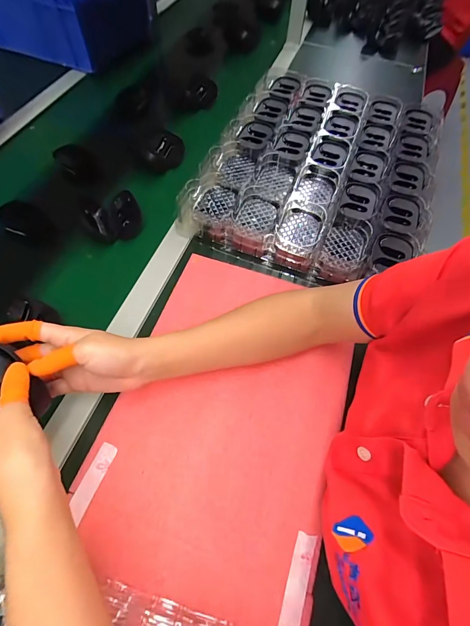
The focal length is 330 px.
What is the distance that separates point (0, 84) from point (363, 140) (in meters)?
1.059

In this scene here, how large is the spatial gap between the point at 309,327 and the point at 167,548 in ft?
0.922

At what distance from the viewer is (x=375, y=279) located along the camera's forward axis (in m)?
0.348

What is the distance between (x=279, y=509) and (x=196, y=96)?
83.4 centimetres

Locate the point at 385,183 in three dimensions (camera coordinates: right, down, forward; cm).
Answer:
(26.6, -23.0, 58.3)

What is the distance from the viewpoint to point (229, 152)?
61.2 cm

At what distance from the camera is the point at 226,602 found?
317 millimetres

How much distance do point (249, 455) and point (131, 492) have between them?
5.30 inches

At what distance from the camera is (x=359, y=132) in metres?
0.658

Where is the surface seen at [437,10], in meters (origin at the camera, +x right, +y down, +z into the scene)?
(0.742, -1.112, 1.211)

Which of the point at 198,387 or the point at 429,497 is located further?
the point at 198,387

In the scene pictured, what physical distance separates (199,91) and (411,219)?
558 millimetres

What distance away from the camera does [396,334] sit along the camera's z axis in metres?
0.313

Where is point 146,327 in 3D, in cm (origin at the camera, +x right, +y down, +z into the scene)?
(-12.7, 2.0, 47.1)

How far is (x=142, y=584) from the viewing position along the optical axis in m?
0.319

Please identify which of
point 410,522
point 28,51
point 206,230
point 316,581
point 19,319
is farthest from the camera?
point 28,51

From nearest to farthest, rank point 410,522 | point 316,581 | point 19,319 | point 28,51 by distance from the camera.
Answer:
1. point 410,522
2. point 316,581
3. point 19,319
4. point 28,51

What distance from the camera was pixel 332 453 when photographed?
0.321 meters

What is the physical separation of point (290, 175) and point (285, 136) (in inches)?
4.16

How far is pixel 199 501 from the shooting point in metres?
0.358

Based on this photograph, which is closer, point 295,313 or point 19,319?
point 295,313

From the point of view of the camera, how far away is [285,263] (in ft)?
1.689
